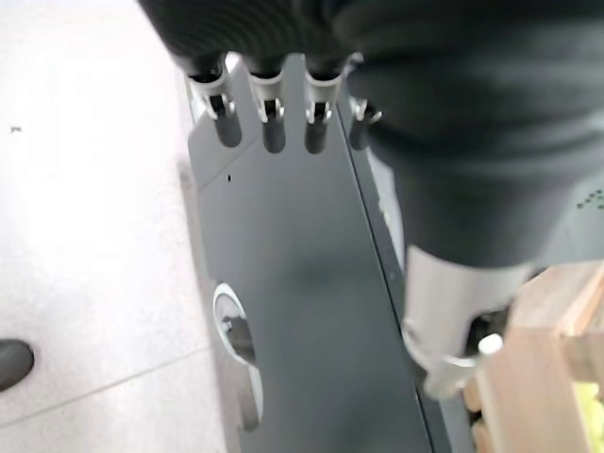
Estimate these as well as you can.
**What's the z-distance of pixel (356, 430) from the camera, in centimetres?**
It's about 27.1 centimetres away.

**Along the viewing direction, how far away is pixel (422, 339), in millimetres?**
84 millimetres or so.

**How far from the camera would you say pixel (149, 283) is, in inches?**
20.6 inches.

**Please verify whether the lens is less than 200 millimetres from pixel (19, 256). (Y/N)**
N

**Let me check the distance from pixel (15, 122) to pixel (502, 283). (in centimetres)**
~68.5 centimetres

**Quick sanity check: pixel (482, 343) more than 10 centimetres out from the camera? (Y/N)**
N

